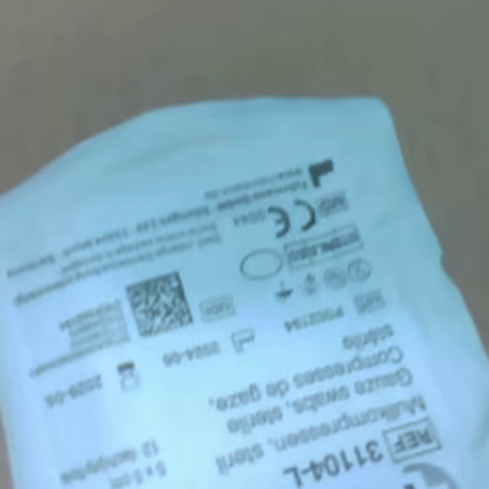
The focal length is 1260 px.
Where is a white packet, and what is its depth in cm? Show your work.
Pixel: (246, 381)
Edge pixels: (5, 425), (473, 326)
Size in pixels = sqrt((473 - 5)^2 + (425 - 326)^2) = 478 px
Physical size ≈ 7.0 cm
Depth = focal length * physical size / size in pixels = 1260 * 7.0 / 478 = 18.5 cm
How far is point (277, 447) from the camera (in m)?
0.18
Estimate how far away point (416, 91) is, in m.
0.24
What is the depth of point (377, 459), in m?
0.18
